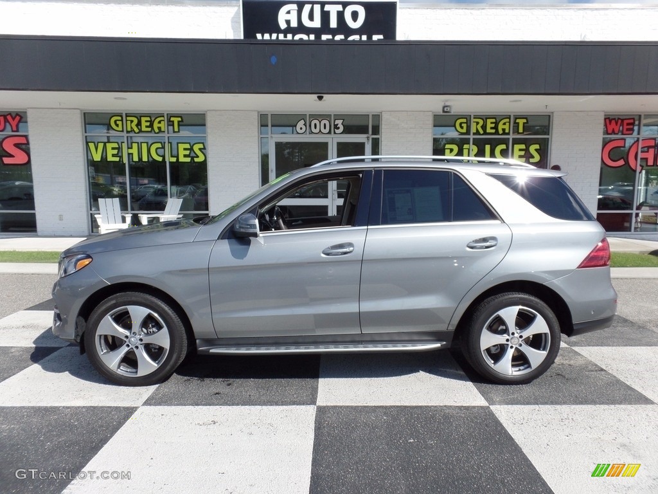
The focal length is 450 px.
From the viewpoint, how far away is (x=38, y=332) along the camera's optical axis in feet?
16.5

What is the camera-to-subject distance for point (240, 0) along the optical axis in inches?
418

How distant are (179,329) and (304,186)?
157 cm

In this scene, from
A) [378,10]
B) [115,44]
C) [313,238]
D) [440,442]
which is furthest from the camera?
[378,10]

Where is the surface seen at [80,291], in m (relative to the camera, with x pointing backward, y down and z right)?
(-3.55, 0.36, -1.98)

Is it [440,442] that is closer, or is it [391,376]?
[440,442]

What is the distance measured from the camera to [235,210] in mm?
3705

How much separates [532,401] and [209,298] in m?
2.64

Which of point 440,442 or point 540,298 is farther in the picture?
point 540,298

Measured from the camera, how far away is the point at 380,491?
2477 millimetres

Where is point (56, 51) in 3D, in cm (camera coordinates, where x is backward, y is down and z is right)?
(-853, -372, -519)

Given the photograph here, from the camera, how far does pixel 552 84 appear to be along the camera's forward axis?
875cm

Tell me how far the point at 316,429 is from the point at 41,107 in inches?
479

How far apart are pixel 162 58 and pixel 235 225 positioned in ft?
21.7

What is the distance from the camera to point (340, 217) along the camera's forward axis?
4219 mm

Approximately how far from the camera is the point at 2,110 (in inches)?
460

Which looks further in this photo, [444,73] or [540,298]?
[444,73]

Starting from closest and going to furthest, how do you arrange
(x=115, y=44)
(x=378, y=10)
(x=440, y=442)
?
(x=440, y=442), (x=115, y=44), (x=378, y=10)

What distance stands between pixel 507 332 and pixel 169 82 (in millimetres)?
7869

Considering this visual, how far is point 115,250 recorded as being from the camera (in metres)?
3.60

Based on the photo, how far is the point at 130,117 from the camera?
1192 cm

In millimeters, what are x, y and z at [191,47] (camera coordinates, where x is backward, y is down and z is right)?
(-8609, -3843, -2655)

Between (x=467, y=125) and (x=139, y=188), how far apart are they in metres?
9.06
